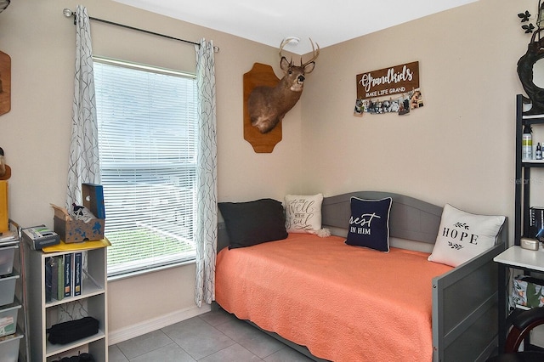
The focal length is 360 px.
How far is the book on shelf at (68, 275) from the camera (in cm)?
209.0
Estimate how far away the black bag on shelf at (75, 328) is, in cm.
215.6
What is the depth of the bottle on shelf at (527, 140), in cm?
234.2
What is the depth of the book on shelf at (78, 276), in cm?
213.1
